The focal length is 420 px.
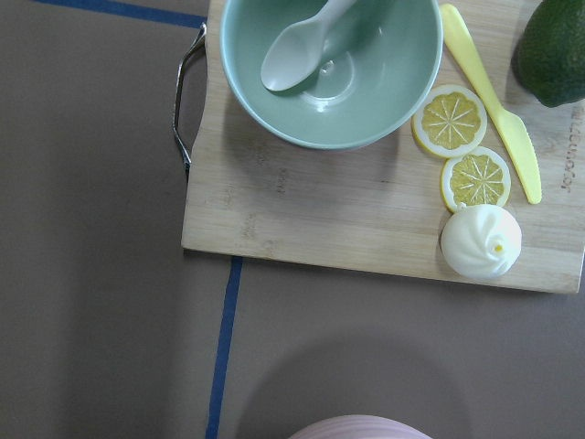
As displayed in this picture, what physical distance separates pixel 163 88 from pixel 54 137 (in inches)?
3.64

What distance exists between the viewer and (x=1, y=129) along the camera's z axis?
325 millimetres

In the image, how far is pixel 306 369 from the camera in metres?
0.35

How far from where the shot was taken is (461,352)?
35.4 cm

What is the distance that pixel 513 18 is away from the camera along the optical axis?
1.104ft

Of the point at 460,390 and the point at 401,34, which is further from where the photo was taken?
the point at 460,390

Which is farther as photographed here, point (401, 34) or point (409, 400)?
point (409, 400)

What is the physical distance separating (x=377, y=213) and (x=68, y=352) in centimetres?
27.0

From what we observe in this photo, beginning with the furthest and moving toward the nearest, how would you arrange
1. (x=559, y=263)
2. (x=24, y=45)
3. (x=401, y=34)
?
(x=559, y=263), (x=24, y=45), (x=401, y=34)

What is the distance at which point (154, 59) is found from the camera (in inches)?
13.04

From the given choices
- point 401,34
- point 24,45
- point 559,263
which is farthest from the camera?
point 559,263

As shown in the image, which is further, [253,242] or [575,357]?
[575,357]

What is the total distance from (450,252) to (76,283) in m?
0.29

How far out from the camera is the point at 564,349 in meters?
0.36

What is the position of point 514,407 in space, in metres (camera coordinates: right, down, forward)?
(0.188, 0.161, 0.358)

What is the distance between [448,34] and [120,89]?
10.29 inches

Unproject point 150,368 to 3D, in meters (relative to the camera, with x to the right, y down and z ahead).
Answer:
(-0.114, 0.121, 0.338)

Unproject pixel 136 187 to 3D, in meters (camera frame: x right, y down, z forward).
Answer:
(-0.123, -0.024, 0.333)

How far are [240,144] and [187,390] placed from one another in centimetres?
20.2

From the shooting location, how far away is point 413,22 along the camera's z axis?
275mm

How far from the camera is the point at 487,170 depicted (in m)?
0.34

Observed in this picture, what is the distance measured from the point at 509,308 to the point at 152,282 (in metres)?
0.30

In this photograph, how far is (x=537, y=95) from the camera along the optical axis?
0.32m
